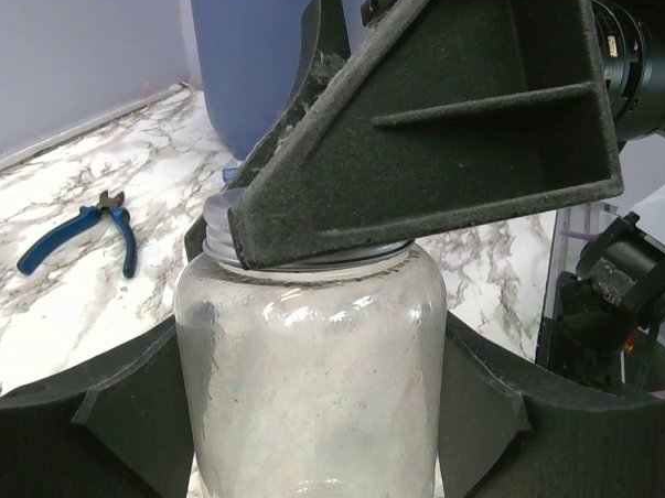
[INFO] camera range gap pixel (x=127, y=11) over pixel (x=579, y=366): 28cm.
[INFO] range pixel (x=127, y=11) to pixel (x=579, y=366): 83cm.
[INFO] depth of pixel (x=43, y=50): 62cm.
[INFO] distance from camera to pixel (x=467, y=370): 10cm.
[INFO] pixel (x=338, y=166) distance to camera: 8cm.
